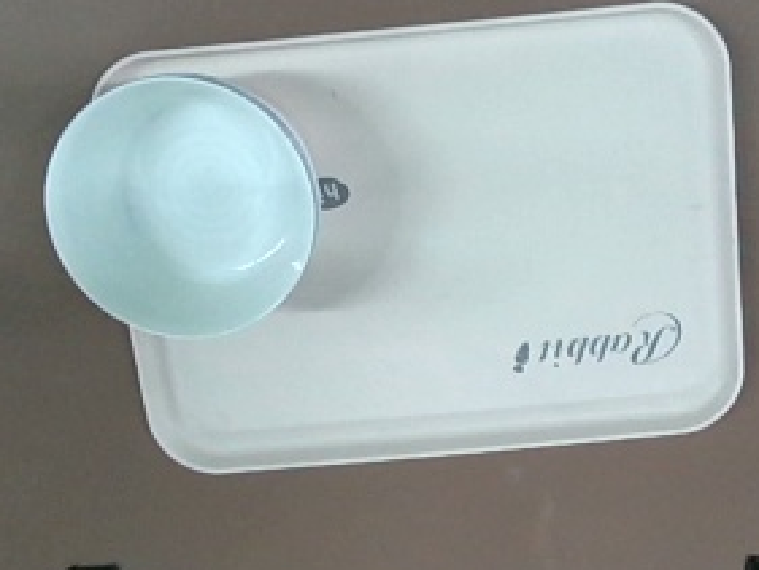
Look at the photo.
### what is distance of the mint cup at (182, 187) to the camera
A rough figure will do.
about 49 cm

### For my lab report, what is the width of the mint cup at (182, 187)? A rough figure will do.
about 12 cm

